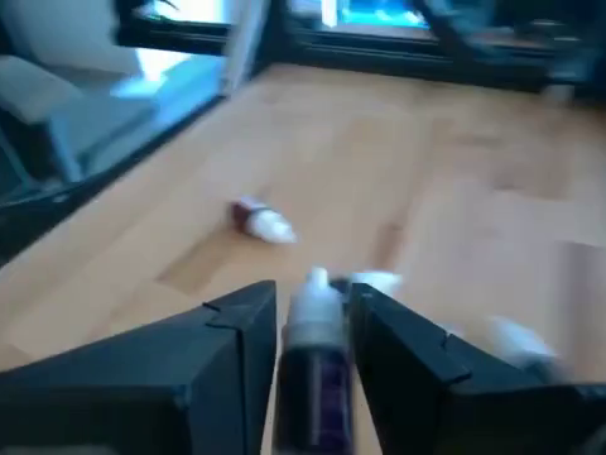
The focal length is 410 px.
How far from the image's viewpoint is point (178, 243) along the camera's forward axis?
0.27 meters

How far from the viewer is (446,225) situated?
0.903 feet

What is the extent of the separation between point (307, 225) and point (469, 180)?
131 millimetres

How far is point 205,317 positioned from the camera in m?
0.08

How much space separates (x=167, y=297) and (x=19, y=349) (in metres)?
0.08

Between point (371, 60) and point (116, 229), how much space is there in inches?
13.64

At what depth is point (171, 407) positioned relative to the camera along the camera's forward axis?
0.03 m

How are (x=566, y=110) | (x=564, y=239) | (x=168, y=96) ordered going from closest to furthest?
(x=564, y=239) < (x=566, y=110) < (x=168, y=96)

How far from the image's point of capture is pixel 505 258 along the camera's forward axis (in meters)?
0.25

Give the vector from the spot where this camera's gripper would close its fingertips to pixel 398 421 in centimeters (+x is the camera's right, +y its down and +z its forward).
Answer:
(1.3, 1.6, -3.4)

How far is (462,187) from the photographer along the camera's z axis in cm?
30.7

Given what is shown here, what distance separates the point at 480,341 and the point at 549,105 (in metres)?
0.30

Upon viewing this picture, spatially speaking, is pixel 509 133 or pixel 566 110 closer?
pixel 509 133

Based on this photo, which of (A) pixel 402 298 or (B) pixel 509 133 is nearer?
(A) pixel 402 298

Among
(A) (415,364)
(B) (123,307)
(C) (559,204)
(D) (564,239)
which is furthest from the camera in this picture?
(C) (559,204)

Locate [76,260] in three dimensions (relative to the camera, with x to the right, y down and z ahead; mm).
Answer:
(-149, 22, 259)

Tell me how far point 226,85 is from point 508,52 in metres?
0.30

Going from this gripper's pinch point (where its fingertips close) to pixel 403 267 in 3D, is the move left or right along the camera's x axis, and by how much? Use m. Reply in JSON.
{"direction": "right", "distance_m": 0.055}

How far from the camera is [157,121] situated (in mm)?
408

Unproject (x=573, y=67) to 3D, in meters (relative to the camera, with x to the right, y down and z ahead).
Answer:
(0.257, -0.152, 0.402)

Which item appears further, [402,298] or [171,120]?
[171,120]

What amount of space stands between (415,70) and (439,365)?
0.46 meters

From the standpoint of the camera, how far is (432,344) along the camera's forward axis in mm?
71

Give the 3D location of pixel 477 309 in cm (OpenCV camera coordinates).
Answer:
(9.3, 4.3, 22.2)

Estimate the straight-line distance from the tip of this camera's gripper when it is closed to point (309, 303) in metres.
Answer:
0.01

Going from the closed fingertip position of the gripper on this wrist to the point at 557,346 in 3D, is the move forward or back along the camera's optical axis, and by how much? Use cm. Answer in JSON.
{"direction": "forward", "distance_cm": 9.5}

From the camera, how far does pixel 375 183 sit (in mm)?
313
